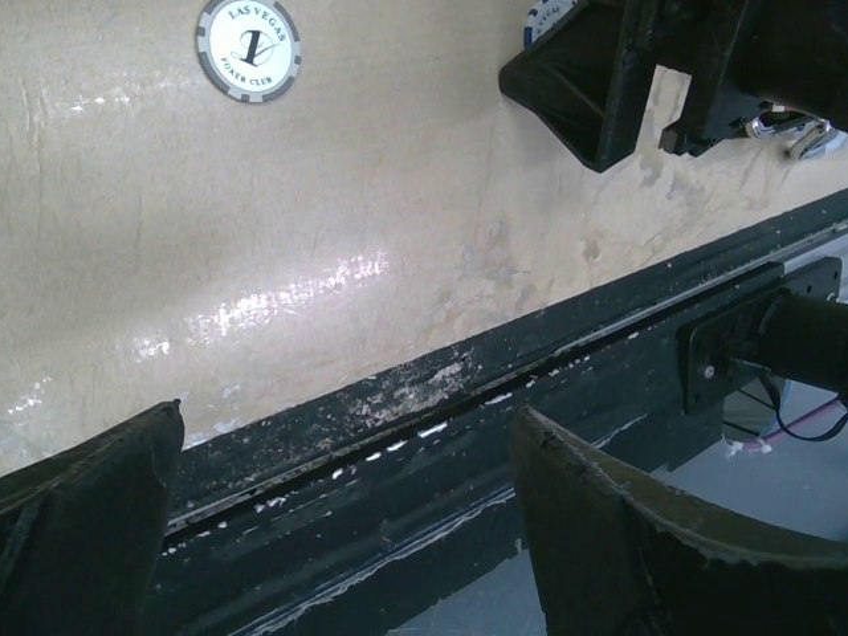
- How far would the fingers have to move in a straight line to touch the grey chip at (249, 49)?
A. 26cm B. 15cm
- B. 15cm
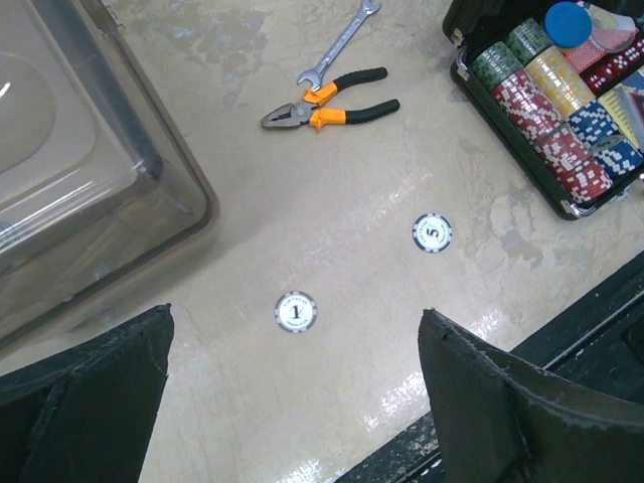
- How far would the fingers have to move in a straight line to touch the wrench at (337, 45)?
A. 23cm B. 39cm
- B. 39cm
